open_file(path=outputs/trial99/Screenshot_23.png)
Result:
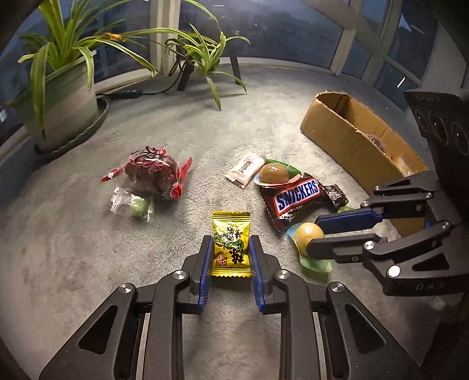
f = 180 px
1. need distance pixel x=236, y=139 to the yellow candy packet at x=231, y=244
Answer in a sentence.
The actual distance between pixel x=236, y=139 and the yellow candy packet at x=231, y=244 is close to 5.4 inches.
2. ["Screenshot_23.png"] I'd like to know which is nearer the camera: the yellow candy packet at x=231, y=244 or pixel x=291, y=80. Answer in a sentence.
Comparing the yellow candy packet at x=231, y=244 with pixel x=291, y=80, the nearer to the camera is the yellow candy packet at x=231, y=244.
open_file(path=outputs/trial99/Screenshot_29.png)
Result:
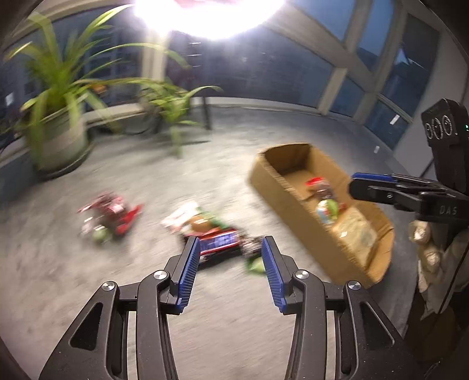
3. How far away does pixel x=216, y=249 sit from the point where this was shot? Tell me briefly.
The camera is separated from pixel x=216, y=249 by 7.7 inches.
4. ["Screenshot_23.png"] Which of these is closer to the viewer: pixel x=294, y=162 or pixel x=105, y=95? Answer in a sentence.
Between pixel x=294, y=162 and pixel x=105, y=95, the one that comes first in depth is pixel x=294, y=162.
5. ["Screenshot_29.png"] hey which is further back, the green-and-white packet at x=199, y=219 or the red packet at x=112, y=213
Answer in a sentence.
Of the green-and-white packet at x=199, y=219 and the red packet at x=112, y=213, the one sitting further away is the green-and-white packet.
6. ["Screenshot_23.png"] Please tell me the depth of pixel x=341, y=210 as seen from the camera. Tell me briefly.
Pixel x=341, y=210 lies at roughly 6.7 inches from the camera.
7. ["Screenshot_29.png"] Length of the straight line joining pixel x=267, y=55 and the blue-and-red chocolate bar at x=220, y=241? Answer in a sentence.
A string stretched from pixel x=267, y=55 to the blue-and-red chocolate bar at x=220, y=241 would measure 24.6 inches.
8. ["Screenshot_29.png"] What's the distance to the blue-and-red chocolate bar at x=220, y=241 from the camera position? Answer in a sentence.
The range from the camera to the blue-and-red chocolate bar at x=220, y=241 is 8.0 inches.
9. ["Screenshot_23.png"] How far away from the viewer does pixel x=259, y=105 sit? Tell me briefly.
Pixel x=259, y=105 sits 11.2 inches from the camera.
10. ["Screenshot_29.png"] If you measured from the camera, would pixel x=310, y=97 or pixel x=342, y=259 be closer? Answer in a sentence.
In the depth comparison of pixel x=310, y=97 and pixel x=342, y=259, the closer one is pixel x=342, y=259.
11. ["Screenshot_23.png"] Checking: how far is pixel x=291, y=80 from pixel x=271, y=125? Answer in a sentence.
Measured point to point, pixel x=291, y=80 and pixel x=271, y=125 are 12.4 inches apart.
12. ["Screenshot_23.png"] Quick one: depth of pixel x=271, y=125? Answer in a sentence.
The estimated depth of pixel x=271, y=125 from the camera is 9.8 inches.
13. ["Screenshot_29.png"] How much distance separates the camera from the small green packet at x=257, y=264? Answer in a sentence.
The scene depth at the small green packet at x=257, y=264 is 8.3 inches.
